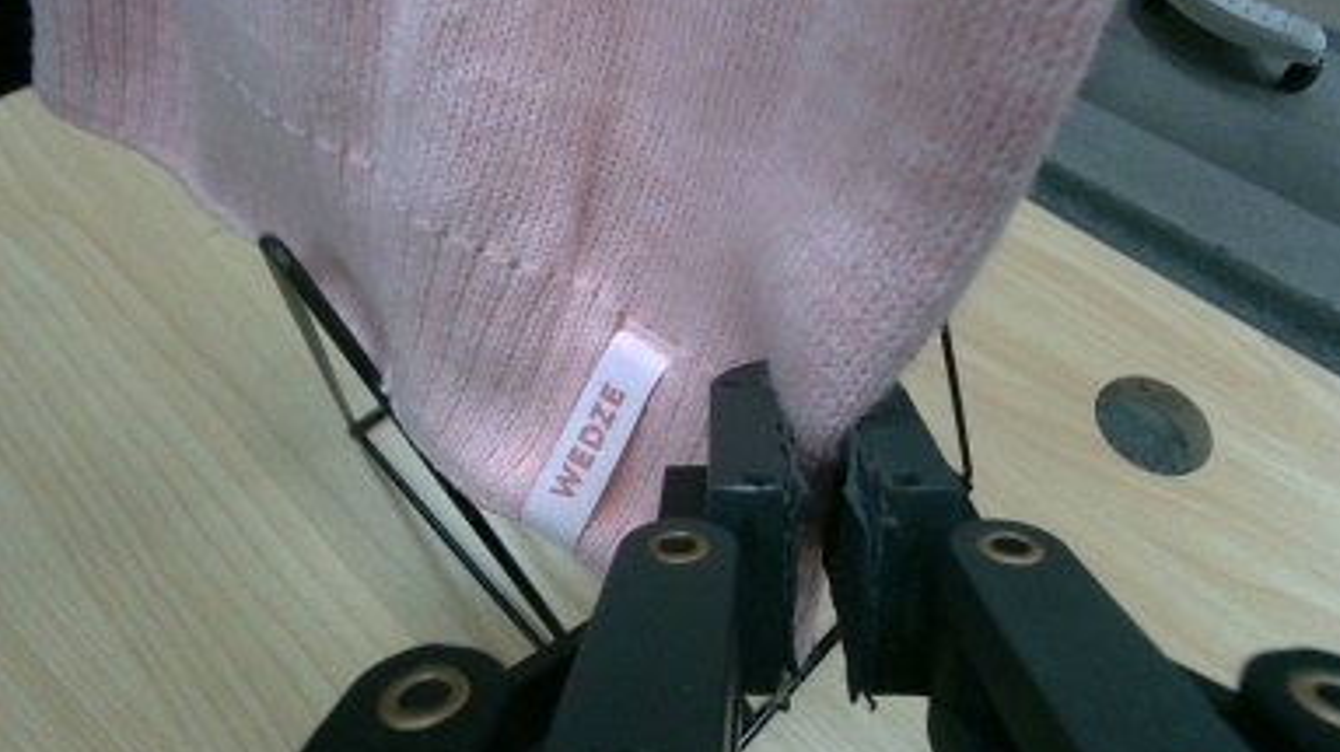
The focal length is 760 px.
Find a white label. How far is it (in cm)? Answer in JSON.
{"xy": [565, 494], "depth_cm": 14.0}
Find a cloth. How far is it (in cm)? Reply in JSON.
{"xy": [309, 75], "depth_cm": 11.2}
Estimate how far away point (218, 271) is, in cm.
34.6
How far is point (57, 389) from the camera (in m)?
0.307
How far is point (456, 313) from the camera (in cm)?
12.3
